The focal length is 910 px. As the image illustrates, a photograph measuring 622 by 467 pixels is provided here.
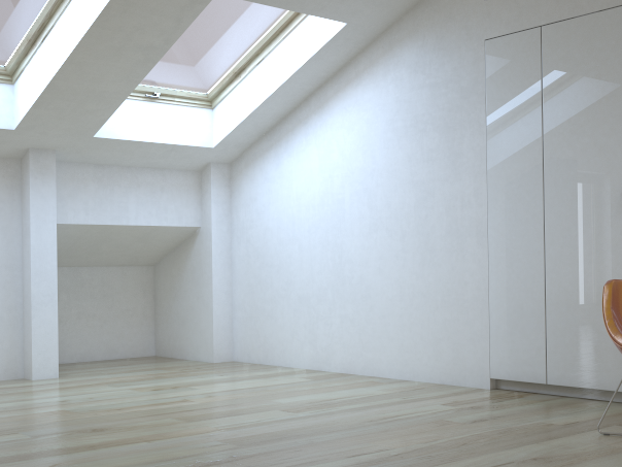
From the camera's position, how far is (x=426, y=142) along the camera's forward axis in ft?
20.5

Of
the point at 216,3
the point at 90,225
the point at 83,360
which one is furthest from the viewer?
the point at 83,360

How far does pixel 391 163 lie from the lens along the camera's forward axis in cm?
651

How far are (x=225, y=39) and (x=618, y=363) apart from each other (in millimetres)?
3734

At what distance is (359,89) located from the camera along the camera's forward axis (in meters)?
6.78

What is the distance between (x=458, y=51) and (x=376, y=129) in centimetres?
91

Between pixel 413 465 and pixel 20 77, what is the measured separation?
434 centimetres

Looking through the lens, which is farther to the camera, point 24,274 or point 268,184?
point 268,184

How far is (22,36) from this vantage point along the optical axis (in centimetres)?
634

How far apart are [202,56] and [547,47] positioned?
2.77 m

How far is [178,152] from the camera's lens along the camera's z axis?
7.61 m

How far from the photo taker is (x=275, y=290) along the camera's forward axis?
24.8ft

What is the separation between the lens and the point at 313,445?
4.08 metres

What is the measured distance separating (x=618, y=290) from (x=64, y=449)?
2648 millimetres

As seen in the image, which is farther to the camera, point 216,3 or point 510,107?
point 216,3

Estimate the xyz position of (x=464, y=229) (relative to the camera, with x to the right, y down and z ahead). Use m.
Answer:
(1.01, -0.03, 5.97)

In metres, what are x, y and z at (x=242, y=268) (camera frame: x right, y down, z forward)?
(-0.58, 0.30, 7.91)

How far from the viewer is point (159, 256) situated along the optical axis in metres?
8.48

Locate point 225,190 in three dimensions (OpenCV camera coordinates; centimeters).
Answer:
(-74, -37, 801)

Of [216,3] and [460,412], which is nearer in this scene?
[460,412]

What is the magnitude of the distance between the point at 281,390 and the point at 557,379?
1792mm

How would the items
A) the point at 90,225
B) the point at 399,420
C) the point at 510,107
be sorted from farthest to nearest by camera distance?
the point at 90,225
the point at 510,107
the point at 399,420

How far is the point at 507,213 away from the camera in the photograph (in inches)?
224
